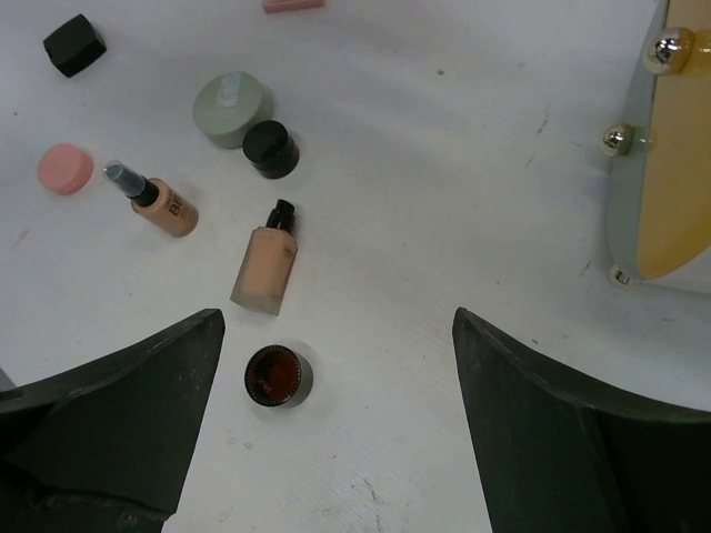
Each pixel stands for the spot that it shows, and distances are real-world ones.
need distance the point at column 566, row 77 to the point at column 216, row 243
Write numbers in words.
thirty-five centimetres
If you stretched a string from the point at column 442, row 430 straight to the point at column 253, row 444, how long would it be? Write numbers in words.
fifteen centimetres
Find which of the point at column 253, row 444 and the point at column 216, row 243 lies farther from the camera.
the point at column 216, row 243
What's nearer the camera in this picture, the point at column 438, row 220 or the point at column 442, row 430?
the point at column 442, row 430
